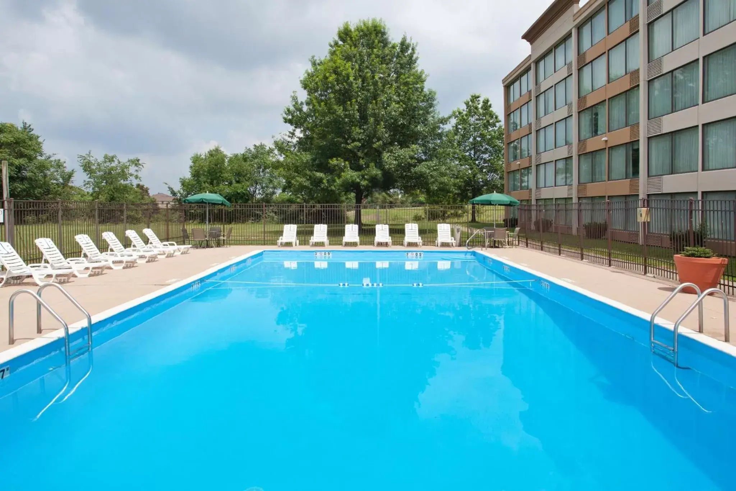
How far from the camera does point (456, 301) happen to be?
973 cm

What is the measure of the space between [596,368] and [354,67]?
23.1 metres

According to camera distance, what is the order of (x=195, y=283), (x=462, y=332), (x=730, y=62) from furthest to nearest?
(x=730, y=62) > (x=195, y=283) > (x=462, y=332)

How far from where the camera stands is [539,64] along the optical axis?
32.3 m

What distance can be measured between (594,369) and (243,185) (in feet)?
160

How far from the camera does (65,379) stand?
17.1 ft

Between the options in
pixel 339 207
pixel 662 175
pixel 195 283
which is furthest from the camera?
pixel 339 207

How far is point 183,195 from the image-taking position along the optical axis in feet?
176

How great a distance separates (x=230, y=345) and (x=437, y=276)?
7.87 m

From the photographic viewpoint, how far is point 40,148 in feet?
144

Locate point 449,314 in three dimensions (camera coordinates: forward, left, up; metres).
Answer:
(8.51, -1.41, -1.19)

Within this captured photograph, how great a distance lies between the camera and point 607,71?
23.8 metres

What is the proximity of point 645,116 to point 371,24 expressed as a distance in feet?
49.6

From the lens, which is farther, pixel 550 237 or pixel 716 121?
pixel 550 237

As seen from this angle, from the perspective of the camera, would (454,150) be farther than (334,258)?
Yes

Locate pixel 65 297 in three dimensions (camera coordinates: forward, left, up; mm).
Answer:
(8516, 5243, -903)

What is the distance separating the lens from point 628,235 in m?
21.0

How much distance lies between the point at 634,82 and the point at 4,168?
2945 cm

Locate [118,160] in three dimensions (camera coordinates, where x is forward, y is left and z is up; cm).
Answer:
(5438, 2767, 935)

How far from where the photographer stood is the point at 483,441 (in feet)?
12.5

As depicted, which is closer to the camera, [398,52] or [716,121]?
[716,121]

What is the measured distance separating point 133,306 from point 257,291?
3.53 metres

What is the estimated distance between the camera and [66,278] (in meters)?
10.5
